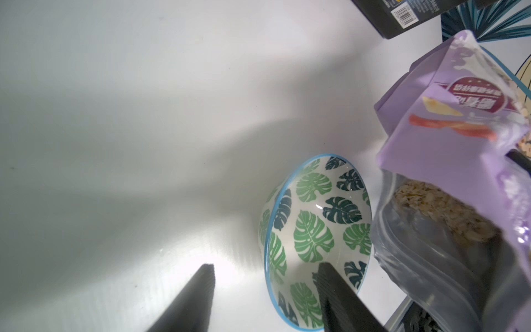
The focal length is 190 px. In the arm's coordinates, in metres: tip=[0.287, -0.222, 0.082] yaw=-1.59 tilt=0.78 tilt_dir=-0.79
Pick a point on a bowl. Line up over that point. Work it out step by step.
Bowl: pixel (314, 228)
Where the gripper would land: (218, 236)
Offset right in the image ≈ 0.094 m
Offset up in the image ≈ -0.005 m, after correcting for the viewing angle (in raw pixels, the point is above the landing spot)
Image right, in the arm's axes = (cos(yaw), sin(yaw)) = (cos(-1.59), sin(-1.59)) = (-0.019, -1.000)
Image up, in the arm's axes = (-sin(yaw), cos(yaw)) = (1.000, -0.019)
Move = offset right × image right + offset up × image up = 0.094 × (-0.019, -1.000) + (-0.005) × (1.000, -0.019) = (-0.007, -0.094) m
Goal = tip + move = (0.287, -0.222) + (-0.007, -0.094) = (0.280, -0.316) m
Distance to move = √((-0.007)² + (-0.094)²) = 0.094 m
Lined up before the move (within 0.02 m)? 0.094 ≥ 0.02, so no
